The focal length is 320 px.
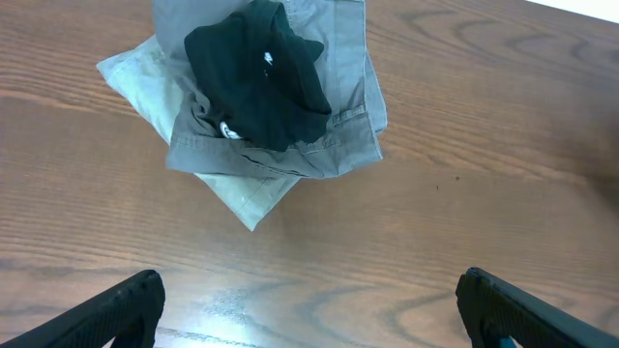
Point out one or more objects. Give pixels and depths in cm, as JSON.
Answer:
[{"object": "grey garment", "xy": [338, 145], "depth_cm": 37.5}, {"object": "black garment", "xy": [257, 82], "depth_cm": 34.6}]

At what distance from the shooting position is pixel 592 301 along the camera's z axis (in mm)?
462

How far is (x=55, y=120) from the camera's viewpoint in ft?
1.275

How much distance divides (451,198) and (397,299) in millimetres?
165

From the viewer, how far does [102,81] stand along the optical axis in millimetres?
410

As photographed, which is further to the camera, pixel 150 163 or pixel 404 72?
pixel 404 72

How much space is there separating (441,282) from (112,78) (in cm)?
49.3

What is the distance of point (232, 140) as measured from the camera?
344 mm

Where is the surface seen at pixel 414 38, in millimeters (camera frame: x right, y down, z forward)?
(169, -225, 517)

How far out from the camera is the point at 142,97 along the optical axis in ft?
1.211

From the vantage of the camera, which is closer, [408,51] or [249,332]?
[249,332]

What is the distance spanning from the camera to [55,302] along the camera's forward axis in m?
0.344

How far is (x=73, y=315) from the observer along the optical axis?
0.212 ft

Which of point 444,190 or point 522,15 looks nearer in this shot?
point 444,190

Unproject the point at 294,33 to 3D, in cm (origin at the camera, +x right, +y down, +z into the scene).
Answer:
(-2.1, -17.4, 38.7)

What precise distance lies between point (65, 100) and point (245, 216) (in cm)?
27.5

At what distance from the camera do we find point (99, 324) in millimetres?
68

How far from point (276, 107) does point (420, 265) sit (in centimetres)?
28.5
